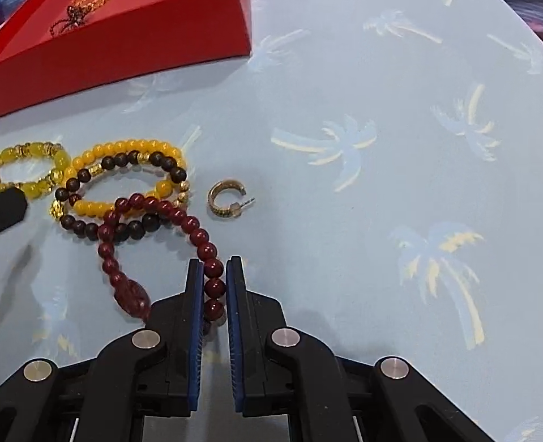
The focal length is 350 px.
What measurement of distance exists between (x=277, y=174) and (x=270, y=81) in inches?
2.55

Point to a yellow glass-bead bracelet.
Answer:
[25, 166]

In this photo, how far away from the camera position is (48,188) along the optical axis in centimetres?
17.3

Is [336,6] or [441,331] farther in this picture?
[336,6]

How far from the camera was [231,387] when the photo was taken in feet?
0.387

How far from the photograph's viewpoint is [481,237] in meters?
0.131

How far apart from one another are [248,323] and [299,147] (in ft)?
0.326

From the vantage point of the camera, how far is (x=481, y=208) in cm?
13.7

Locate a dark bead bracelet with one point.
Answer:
(124, 200)

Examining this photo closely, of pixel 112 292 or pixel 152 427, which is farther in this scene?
pixel 112 292

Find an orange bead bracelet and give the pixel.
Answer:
(124,172)

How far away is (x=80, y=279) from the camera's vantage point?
146mm

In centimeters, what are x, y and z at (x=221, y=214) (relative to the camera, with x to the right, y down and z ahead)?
(-2.2, -0.3, 15.2)

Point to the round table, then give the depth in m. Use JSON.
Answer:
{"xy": [413, 144], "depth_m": 0.156}

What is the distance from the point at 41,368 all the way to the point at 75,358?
0.078 m

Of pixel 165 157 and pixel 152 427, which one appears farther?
pixel 165 157

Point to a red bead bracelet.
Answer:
[158, 251]

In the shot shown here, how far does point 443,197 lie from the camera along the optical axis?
5.58 inches

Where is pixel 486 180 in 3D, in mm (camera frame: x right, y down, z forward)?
(102, -16, 142)

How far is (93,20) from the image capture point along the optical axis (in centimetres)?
27.8

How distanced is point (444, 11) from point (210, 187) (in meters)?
0.219

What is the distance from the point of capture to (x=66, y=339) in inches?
5.18

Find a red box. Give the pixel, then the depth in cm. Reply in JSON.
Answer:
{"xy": [124, 53], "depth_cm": 18.9}
